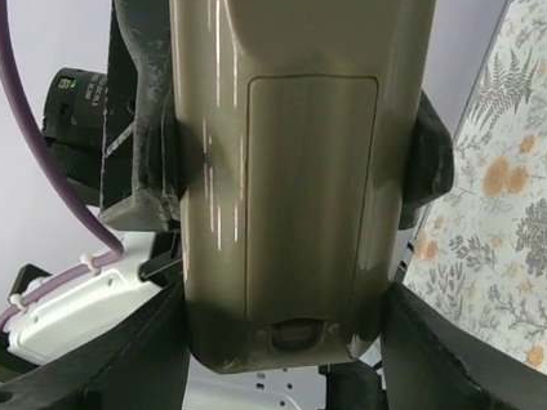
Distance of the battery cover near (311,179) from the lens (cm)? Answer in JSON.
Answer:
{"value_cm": 10.8}
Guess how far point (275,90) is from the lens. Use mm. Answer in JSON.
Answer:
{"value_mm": 100}
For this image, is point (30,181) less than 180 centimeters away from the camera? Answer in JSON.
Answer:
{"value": true}
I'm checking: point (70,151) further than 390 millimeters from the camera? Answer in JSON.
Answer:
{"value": false}
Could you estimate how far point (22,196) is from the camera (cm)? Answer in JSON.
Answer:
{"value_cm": 77.6}
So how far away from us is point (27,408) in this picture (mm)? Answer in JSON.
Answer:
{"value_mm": 68}
